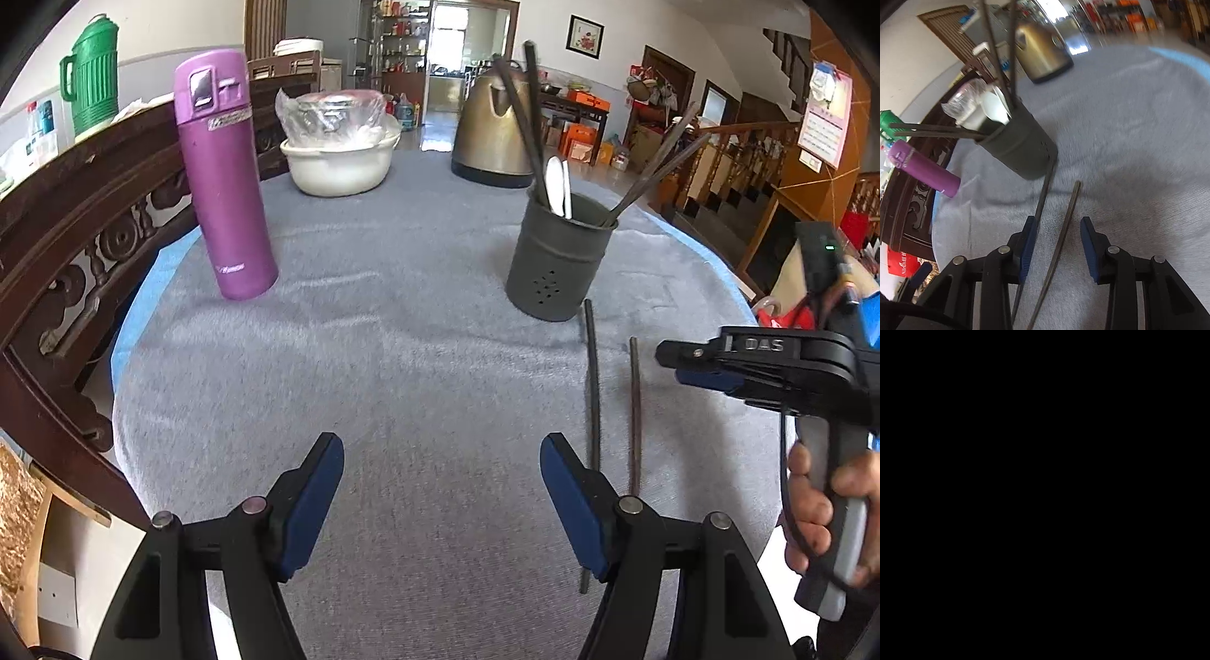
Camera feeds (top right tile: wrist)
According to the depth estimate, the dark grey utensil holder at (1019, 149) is 0.189 meters from the camera.
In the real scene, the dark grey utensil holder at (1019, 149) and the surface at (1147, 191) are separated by 0.156 meters, point to point.
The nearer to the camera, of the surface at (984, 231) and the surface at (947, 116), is the surface at (984, 231).
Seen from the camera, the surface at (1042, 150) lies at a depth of 0.210 meters.
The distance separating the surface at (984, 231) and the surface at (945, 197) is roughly 0.253 meters.
